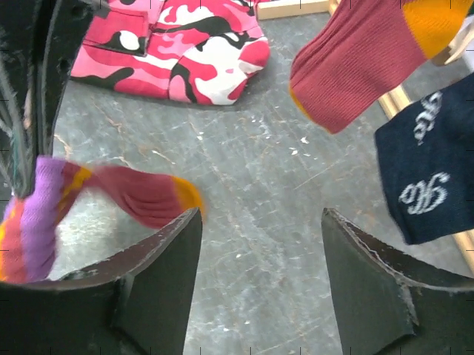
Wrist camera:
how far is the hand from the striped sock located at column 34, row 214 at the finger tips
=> about 13.4 cm
